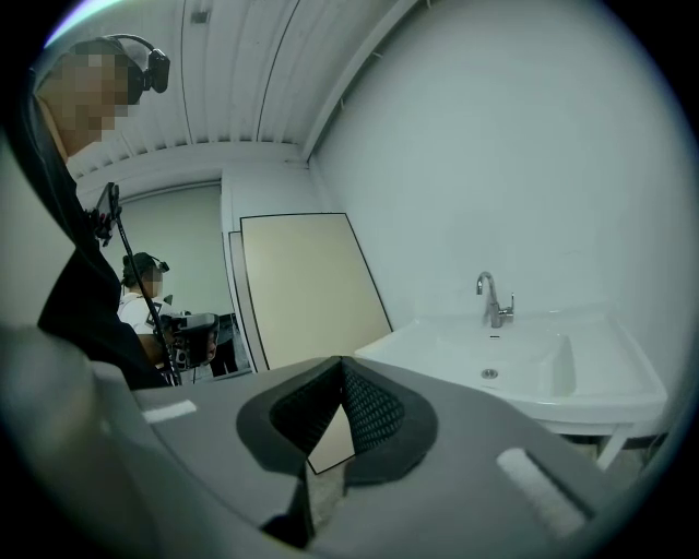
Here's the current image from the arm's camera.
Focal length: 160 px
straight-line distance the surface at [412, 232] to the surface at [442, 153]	0.484 meters.
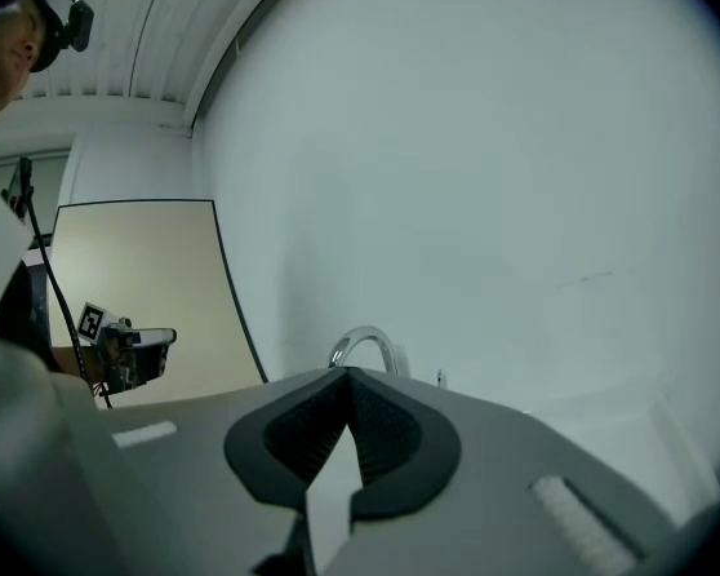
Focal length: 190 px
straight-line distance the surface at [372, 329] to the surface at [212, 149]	1.518 meters.
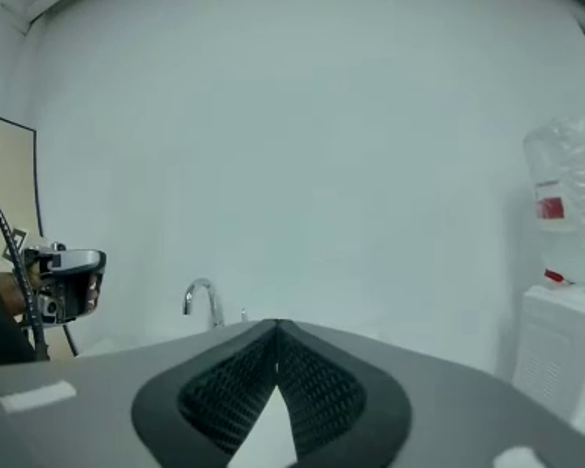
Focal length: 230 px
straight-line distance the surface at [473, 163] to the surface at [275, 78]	0.792 meters.
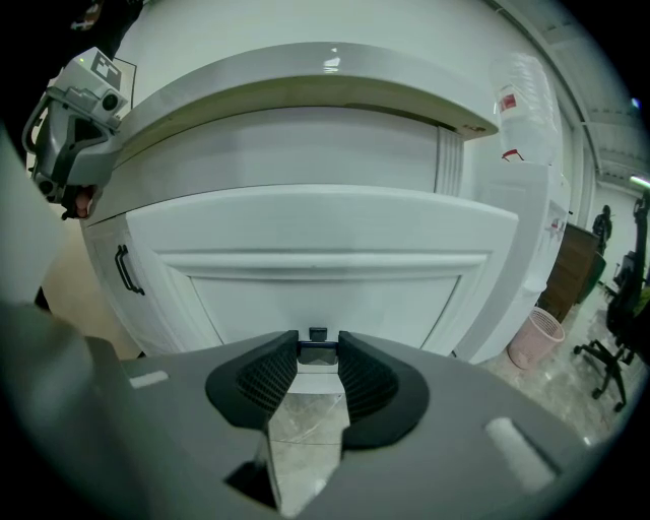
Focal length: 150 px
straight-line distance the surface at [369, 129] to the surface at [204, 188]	0.222 meters.
